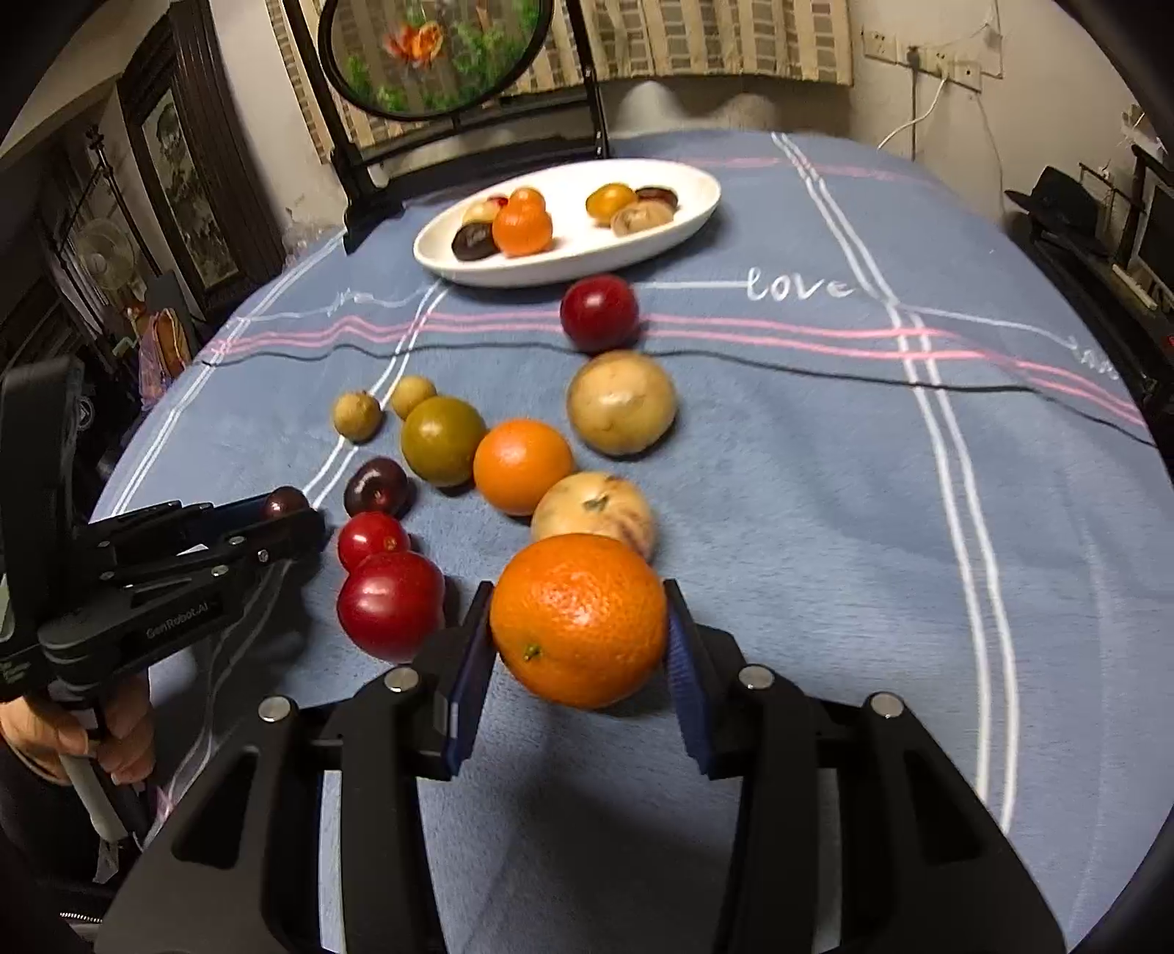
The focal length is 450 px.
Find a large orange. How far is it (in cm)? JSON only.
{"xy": [577, 610], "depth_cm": 9.4}
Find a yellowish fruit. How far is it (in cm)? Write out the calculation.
Location: (605, 505)
Edges: (540, 501), (655, 521)
Apparent span = √((655 - 540)² + (521 - 501)²) = 117 px
True span ≈ 3.9 cm
Distance from the camera = focal length · true span / apparent span = 450 · 3.9 / 117 = 15.0 cm
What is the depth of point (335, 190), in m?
1.113
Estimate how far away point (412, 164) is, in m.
1.030
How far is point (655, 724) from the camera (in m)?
0.121
